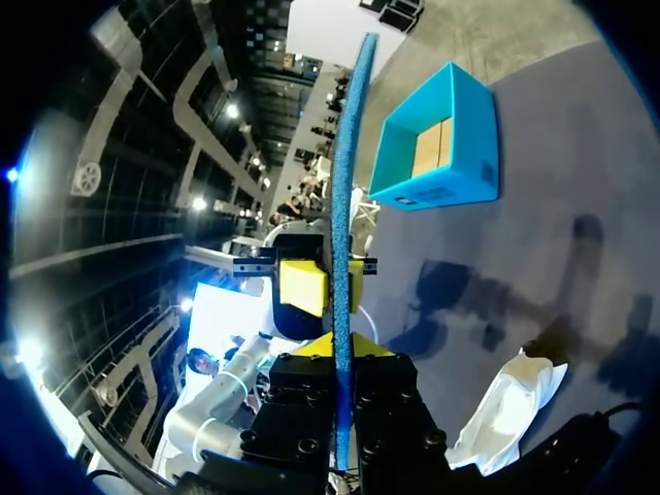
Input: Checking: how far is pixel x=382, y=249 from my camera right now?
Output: 0.8 m
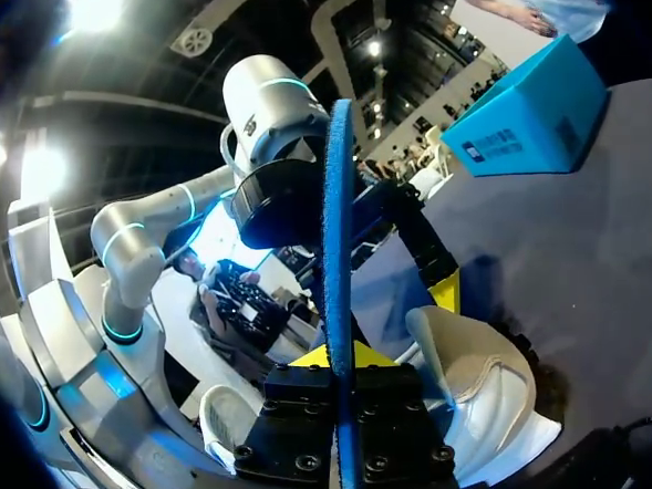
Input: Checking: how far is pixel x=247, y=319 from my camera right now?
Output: 1.5 m
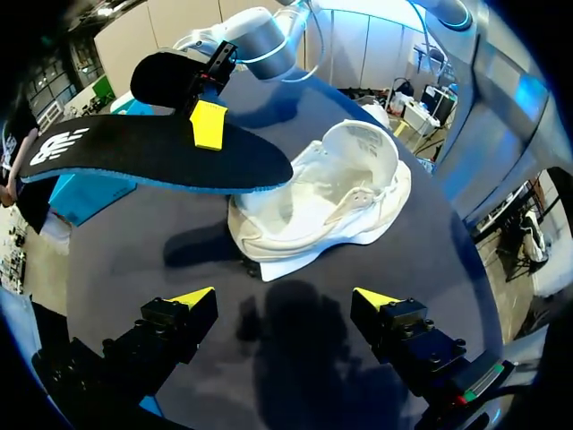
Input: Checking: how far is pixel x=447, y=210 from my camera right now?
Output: 0.3 m
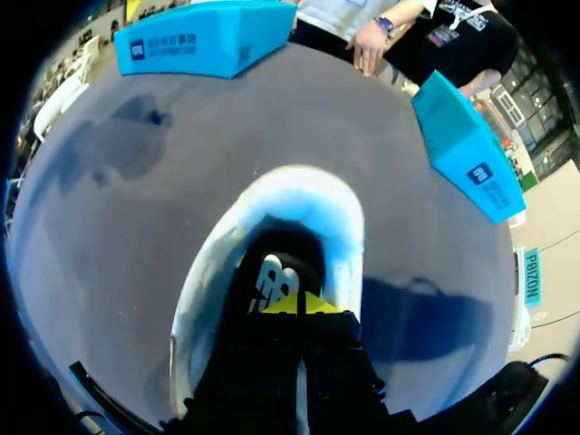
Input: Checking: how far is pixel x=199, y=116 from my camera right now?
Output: 0.2 m
